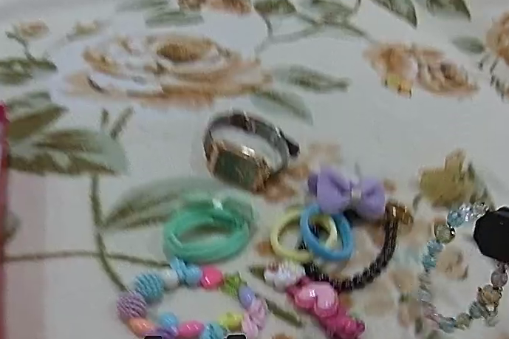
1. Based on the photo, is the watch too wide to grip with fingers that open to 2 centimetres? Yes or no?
yes
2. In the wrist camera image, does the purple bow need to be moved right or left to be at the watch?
left
